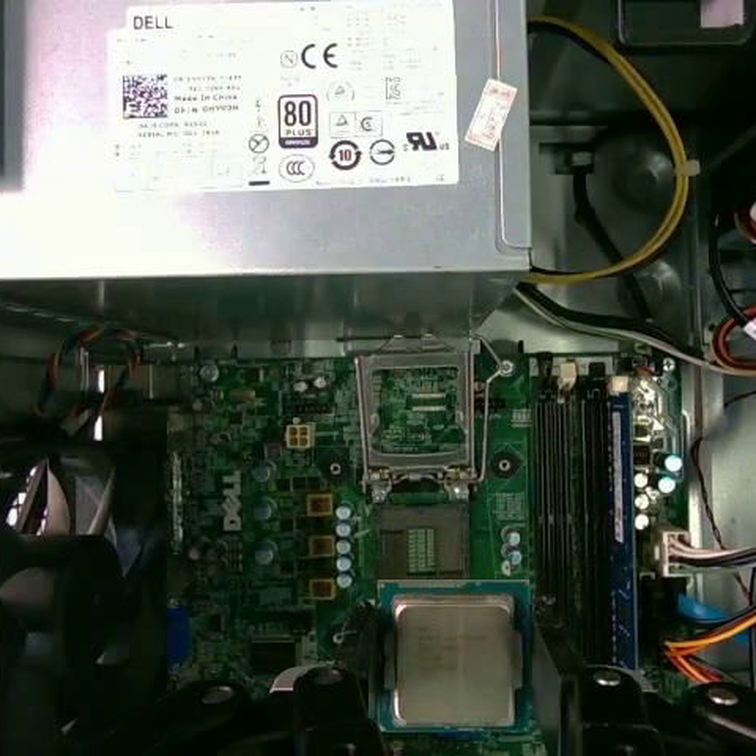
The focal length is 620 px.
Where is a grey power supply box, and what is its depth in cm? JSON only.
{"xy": [232, 142], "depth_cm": 13.8}
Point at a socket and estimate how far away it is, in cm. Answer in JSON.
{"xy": [422, 544], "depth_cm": 27.6}
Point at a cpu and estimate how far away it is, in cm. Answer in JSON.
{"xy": [454, 659], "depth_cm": 14.9}
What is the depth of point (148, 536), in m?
0.225
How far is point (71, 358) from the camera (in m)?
0.211
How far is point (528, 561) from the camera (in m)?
0.277
